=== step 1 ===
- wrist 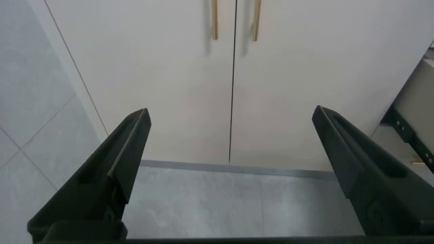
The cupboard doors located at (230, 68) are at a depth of 47.7 centimeters.
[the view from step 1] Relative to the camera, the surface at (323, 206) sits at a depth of 71.8 centimeters.
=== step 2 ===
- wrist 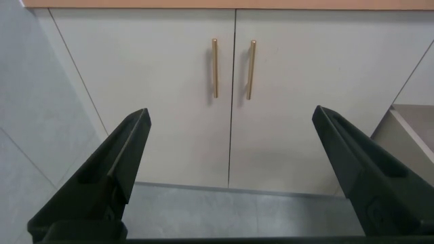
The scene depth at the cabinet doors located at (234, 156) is 67.7 centimeters.
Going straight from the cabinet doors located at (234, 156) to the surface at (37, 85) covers 52.0 centimeters.
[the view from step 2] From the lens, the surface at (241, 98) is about 52.4 centimeters away.
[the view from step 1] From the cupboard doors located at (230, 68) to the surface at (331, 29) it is 20.3 centimeters.
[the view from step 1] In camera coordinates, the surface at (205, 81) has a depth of 50.4 centimeters.
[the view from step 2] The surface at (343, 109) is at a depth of 52.6 centimeters.
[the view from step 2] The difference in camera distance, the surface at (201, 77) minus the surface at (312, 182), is -25.4 centimeters.
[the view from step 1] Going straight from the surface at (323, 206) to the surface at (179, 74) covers 62.2 centimeters.
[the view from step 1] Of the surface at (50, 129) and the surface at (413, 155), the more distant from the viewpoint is the surface at (413, 155).
